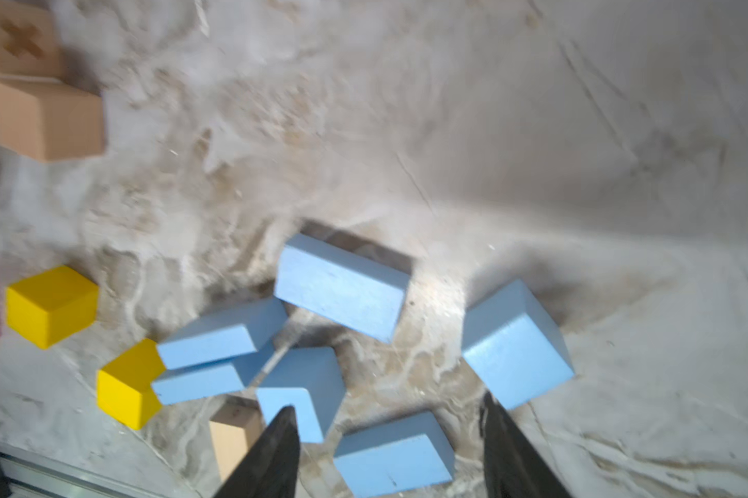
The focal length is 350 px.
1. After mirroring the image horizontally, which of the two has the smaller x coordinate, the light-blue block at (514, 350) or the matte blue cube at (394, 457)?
the light-blue block
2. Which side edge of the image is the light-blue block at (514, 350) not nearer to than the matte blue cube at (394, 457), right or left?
left
